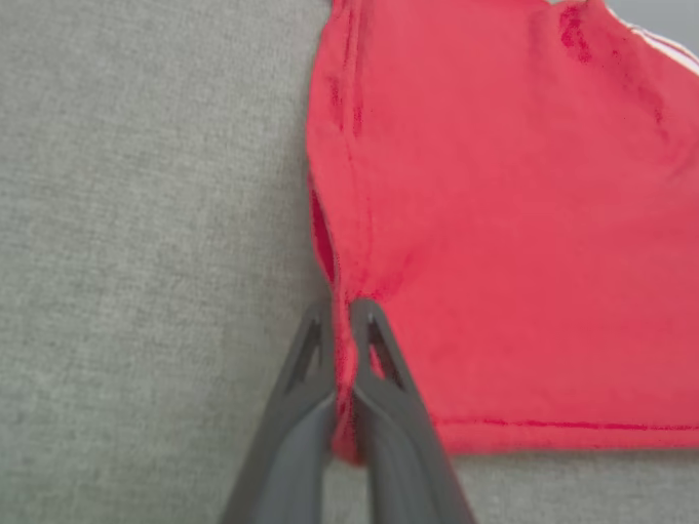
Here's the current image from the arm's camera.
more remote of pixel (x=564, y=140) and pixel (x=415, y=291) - Pixel (x=564, y=140).
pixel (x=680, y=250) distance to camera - 21.9 cm.
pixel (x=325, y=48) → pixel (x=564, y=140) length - 11.9 cm.
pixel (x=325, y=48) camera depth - 21.1 cm.
